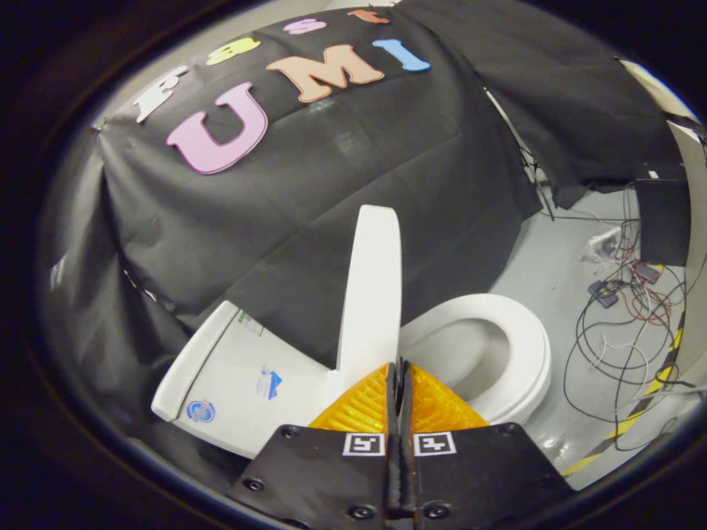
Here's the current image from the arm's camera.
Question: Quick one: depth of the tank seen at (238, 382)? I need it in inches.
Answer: 13.3in, roughly.

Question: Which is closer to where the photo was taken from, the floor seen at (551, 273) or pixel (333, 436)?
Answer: That would be pixel (333, 436).

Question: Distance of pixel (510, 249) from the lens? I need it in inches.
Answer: 35.4in from the camera.

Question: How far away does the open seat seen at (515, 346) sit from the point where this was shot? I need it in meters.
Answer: Around 0.270m.

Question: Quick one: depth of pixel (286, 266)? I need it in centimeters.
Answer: 68.7cm, roughly.

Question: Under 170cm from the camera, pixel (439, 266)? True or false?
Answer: True

